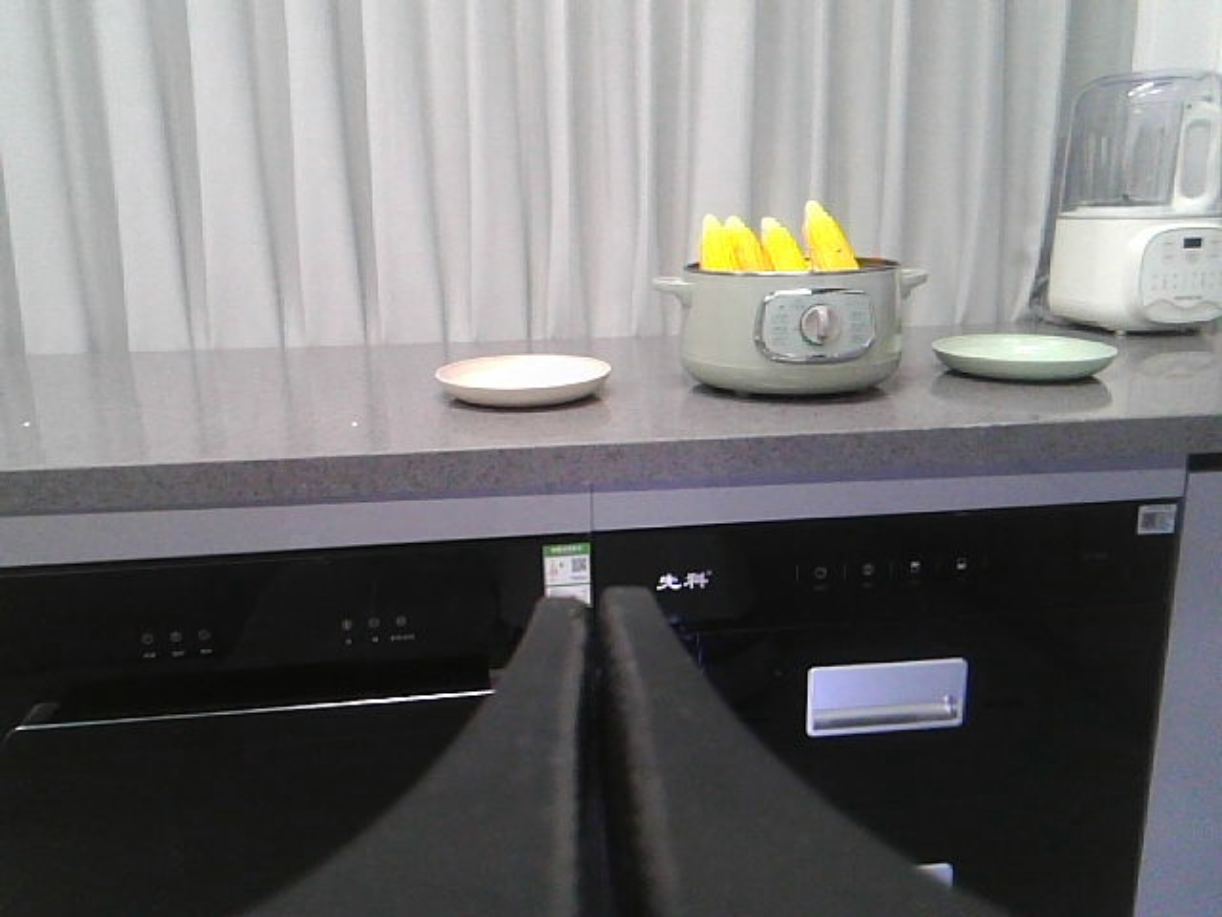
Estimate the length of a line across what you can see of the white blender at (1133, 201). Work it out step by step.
Real size ≈ 36.2 cm
Opposite edges: (1133, 75), (1133, 331)
Size in pixels = 331 - 75 = 256 px
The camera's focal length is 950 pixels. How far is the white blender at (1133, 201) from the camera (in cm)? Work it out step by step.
Depth = focal length · real size / size in pixels = 950 · 36.2 / 256 = 134.3 cm
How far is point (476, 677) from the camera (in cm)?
90.3
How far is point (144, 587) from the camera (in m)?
0.849
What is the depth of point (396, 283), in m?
1.428
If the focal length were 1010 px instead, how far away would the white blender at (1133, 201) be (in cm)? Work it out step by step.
Depth = focal length · real size / size in pixels = 1010 · 36.2 / 256 = 142.8 cm
